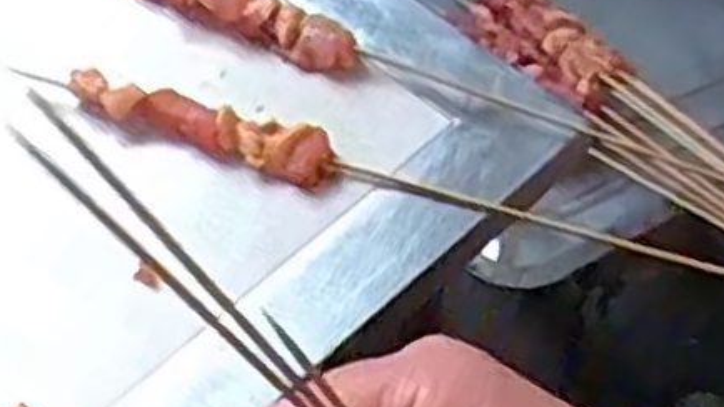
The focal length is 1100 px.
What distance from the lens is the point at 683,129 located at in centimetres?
64.1

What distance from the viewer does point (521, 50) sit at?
0.689 m

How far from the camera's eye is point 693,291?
594 millimetres

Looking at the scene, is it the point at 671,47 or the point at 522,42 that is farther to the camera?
the point at 671,47

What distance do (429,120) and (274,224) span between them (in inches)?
2.92

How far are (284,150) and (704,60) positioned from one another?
508 mm

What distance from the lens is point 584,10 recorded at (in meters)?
0.838

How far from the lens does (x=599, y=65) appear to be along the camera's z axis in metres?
0.660

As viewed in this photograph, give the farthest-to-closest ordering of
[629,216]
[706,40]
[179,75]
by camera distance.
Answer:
1. [706,40]
2. [629,216]
3. [179,75]

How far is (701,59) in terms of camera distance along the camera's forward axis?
822 millimetres

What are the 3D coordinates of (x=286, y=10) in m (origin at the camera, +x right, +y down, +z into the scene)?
(-0.031, -0.078, 0.447)

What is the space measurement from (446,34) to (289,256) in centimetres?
12.0

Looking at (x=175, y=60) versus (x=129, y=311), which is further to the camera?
(x=175, y=60)

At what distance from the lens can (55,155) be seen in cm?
41.4

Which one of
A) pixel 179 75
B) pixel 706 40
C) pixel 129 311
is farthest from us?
pixel 706 40

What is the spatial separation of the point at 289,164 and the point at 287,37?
6.5 centimetres

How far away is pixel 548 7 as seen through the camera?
0.710 metres

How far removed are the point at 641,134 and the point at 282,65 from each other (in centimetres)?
28.8

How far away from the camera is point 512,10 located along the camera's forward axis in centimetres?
70.7

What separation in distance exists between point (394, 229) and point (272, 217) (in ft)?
0.150

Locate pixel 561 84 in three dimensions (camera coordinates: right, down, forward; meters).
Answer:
(0.121, -0.072, 0.669)

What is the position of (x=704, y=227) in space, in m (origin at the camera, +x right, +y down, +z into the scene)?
(0.178, 0.013, 0.575)

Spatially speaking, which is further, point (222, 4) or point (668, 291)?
point (668, 291)
